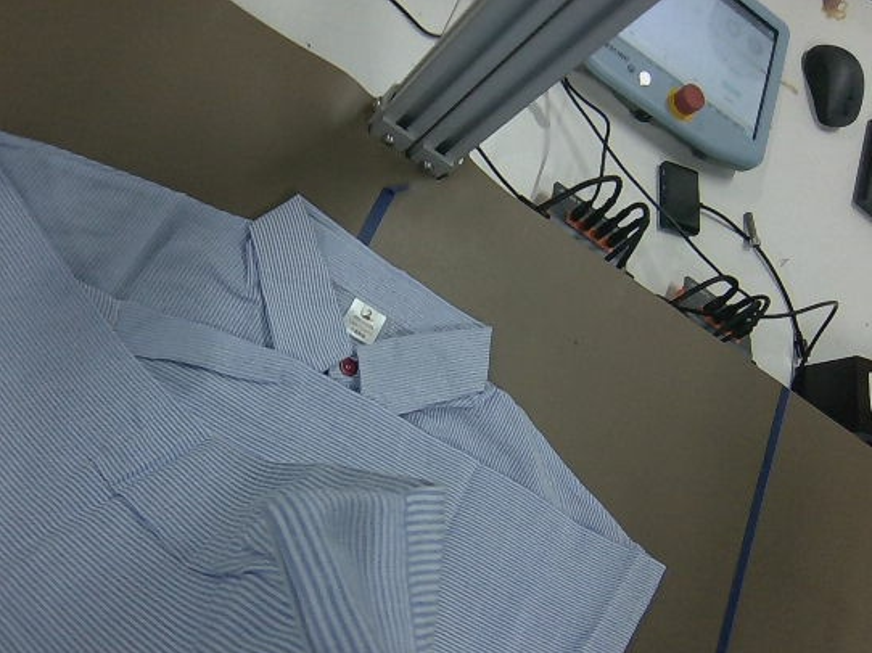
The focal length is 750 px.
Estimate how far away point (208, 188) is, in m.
0.469
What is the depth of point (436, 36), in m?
0.699
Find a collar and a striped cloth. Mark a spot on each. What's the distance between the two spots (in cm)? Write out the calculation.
Collar: pixel (430, 365), depth: about 50.6 cm
Striped cloth: pixel (69, 335), depth: about 41.7 cm
Offset in the image plane: about 21.0 cm
Depth offset = 50.6 - 41.7 = 8.9 cm
Total distance = sqrt(offset in the image plane^2 + depth offset^2) = sqrt(21.0^2 + 8.9^2) = 22.8 cm
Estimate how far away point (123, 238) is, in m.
0.441
